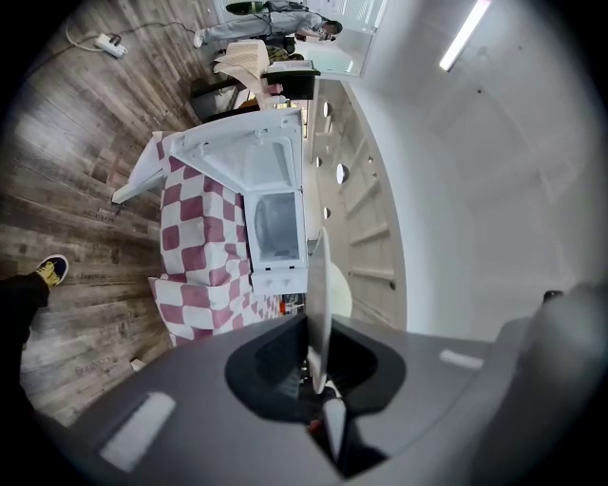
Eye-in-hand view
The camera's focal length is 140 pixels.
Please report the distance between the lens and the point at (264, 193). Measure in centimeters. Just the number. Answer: 55.9
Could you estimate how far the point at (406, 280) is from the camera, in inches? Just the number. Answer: 60.1
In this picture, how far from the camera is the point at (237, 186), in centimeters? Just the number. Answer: 45.3
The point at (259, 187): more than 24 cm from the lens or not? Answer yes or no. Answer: Yes.
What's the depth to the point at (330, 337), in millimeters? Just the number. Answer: 81
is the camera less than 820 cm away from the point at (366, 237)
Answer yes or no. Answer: Yes.
